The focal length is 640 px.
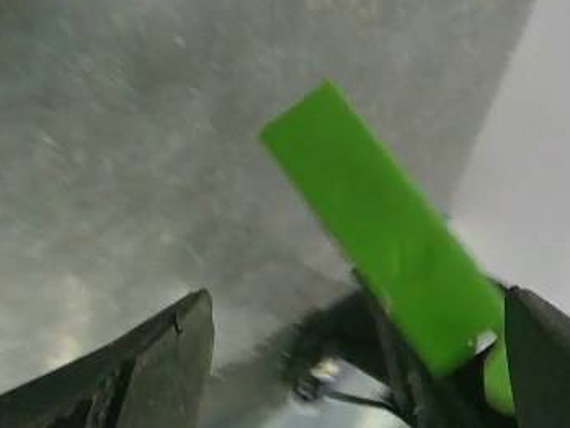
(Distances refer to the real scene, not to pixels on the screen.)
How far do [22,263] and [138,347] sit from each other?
147mm

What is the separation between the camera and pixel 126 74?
0.238 metres

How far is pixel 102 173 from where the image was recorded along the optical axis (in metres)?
0.251

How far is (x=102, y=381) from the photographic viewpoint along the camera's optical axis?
9.4cm

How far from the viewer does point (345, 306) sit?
59.1cm

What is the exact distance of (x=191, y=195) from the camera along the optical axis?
1.015ft

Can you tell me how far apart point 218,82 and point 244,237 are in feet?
0.373

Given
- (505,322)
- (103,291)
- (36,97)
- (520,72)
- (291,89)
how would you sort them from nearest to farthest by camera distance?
(505,322) → (36,97) → (103,291) → (291,89) → (520,72)

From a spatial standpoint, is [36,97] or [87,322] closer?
[36,97]

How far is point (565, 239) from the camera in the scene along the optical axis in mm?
774

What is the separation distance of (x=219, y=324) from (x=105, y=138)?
0.186 meters

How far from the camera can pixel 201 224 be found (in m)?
0.329

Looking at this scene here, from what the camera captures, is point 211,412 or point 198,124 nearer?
point 198,124

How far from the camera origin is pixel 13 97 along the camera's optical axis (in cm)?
20.4

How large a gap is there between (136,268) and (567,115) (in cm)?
61.7

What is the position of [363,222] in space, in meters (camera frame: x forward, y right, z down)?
(0.168, 0.021, 0.002)

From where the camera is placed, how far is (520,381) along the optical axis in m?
0.124

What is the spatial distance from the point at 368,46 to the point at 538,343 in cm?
30.8

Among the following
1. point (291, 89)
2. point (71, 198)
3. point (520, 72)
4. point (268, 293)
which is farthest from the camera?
point (520, 72)

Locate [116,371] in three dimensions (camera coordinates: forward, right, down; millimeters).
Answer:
(98, -25, 23)

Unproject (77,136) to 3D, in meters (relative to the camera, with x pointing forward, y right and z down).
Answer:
(0.233, -0.071, -0.027)

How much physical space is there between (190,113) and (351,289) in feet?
1.188

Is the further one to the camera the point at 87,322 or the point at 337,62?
the point at 337,62
